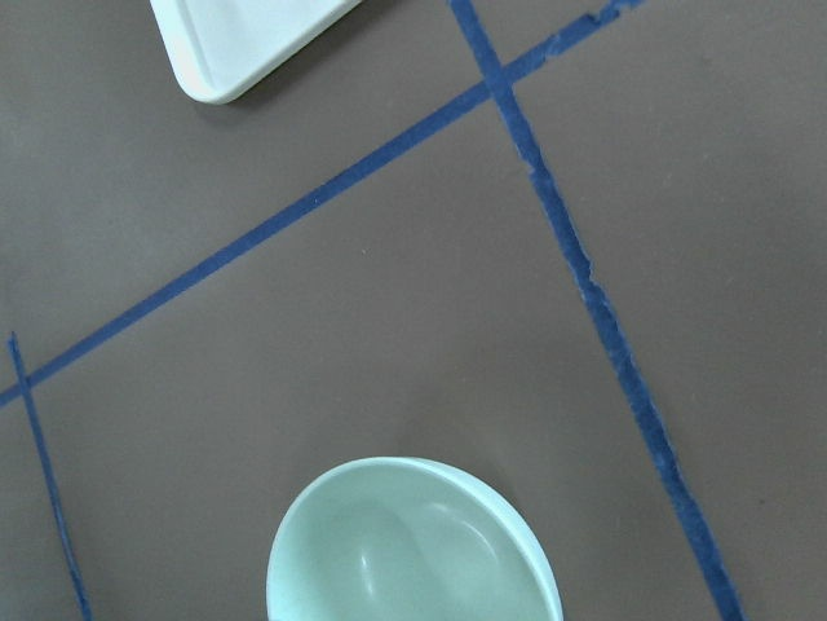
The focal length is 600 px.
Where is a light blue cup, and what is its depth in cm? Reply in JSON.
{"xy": [389, 537], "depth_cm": 29.9}
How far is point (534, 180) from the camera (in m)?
0.278
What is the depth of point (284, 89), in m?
0.339
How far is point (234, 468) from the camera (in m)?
0.357
